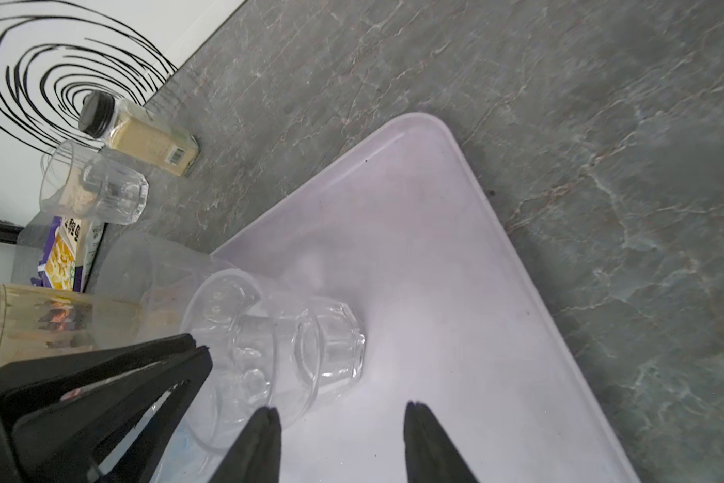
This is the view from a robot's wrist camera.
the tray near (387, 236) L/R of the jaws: Right.
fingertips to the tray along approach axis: 14.8 cm.
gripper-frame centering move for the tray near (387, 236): 3.5 cm right and 2.9 cm down.
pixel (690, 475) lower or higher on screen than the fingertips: Lower.
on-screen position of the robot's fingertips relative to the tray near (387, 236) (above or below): Below.
